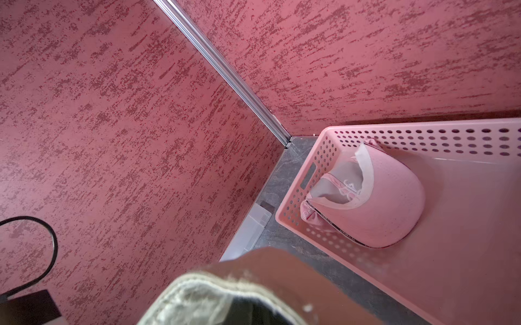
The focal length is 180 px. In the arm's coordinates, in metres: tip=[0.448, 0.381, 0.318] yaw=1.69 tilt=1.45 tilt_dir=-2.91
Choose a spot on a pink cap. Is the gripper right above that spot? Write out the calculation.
Pink cap: at (391, 205)
Where the gripper would land: below the picture
Offset right in the picture ≈ 0.073 m
Offset up in the picture ≈ 0.174 m
Picture right, in the arm's axes = (cos(yaw), sin(yaw)) = (cos(1.69), sin(1.69)) = (-0.119, 0.993)
Picture up, in the arm's axes = (-sin(yaw), cos(yaw)) = (-0.993, -0.119)
Move = offset right × picture right + offset up × picture up = 0.073 × (-0.119, 0.993) + 0.174 × (-0.993, -0.119) = (-0.181, 0.052) m
Target = tip + move = (0.448, 0.381) + (-0.181, 0.052) = (0.267, 0.433) m
Length of the move = √((-0.181)² + 0.052²) = 0.188 m
Lined up (within 0.02 m)? 0.188 ≥ 0.02, so no
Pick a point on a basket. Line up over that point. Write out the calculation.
Basket: at (310, 180)
Where the gripper would land: below the picture
Offset right in the picture ≈ -0.043 m
Offset up in the picture ≈ 0.287 m
Picture right, in the arm's axes = (cos(yaw), sin(yaw)) = (cos(1.69), sin(1.69)) = (-0.119, 0.993)
Picture up, in the arm's axes = (-sin(yaw), cos(yaw)) = (-0.993, -0.119)
Move = offset right × picture right + offset up × picture up = -0.043 × (-0.119, 0.993) + 0.287 × (-0.993, -0.119) = (-0.280, -0.077) m
Target = tip + move = (0.448, 0.381) + (-0.280, -0.077) = (0.168, 0.304) m
Length of the move = √((-0.280)² + (-0.077)²) = 0.290 m
Lined up already (within 0.02 m)? 0.290 ≥ 0.02, so no
